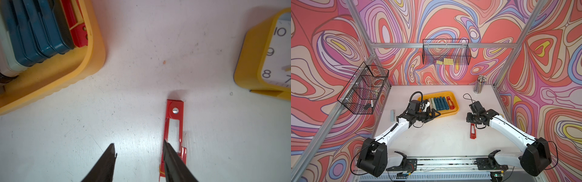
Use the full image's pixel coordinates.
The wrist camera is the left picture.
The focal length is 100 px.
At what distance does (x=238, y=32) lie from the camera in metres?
0.178

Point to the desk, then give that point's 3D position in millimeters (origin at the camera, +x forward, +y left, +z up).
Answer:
[142, 70], at (208, 0, 38)

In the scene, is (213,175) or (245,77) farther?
(213,175)

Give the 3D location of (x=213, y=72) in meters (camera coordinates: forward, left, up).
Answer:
(0.187, -0.131, 0.032)

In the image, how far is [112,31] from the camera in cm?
21.3

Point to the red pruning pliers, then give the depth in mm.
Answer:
(173, 126), 200 mm

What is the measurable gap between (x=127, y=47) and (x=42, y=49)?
16.8 cm

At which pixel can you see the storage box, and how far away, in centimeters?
(96,51), 16.0 centimeters

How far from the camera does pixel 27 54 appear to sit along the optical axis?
0.204 meters

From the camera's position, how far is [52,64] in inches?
9.39

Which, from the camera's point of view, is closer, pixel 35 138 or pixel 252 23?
pixel 252 23

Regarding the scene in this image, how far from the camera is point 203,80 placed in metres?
0.190

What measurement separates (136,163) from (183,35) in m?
0.259

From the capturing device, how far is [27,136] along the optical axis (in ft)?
0.853

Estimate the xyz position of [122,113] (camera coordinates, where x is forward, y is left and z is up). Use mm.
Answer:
(217, 41, -45)

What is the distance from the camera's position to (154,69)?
0.204 meters

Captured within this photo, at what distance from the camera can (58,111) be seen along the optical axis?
24.3cm

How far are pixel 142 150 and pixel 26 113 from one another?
304 mm

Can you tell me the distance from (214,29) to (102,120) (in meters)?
0.278

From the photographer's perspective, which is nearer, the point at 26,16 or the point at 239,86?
the point at 239,86
